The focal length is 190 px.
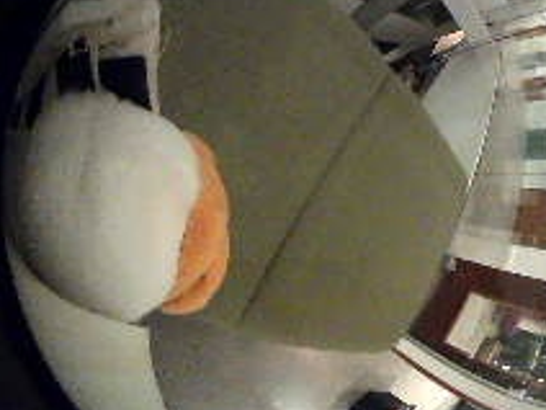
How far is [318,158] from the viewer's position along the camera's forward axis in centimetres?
36.7

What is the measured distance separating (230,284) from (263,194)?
179mm

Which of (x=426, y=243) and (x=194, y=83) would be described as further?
(x=426, y=243)

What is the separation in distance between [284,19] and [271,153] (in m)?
0.292

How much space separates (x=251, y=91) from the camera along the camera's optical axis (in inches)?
12.83

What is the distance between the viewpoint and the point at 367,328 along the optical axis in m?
0.457

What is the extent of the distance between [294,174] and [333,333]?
1.332 ft

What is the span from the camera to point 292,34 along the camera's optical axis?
31.9cm

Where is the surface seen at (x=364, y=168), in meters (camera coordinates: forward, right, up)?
(0.387, 0.195, 0.080)

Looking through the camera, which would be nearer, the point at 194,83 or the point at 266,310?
the point at 194,83

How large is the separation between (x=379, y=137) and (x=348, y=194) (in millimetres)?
159

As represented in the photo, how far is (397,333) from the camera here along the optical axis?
49.7 cm

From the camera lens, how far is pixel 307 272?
1.288 ft

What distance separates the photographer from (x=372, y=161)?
15.28 inches

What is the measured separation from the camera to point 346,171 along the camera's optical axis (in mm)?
380

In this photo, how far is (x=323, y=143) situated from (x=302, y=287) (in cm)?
29.9

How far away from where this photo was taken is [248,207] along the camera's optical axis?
0.354 meters

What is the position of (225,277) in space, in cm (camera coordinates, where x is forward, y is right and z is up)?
(36.5, -9.4, -13.0)

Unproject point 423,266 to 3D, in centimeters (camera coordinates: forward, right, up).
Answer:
(47.7, 45.7, -21.4)

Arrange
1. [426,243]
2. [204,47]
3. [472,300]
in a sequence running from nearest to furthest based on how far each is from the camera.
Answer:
1. [204,47]
2. [426,243]
3. [472,300]

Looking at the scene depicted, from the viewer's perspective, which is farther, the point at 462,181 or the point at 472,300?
the point at 472,300

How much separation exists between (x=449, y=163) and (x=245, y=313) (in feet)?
2.387

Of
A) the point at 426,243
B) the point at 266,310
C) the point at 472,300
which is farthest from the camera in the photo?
the point at 472,300
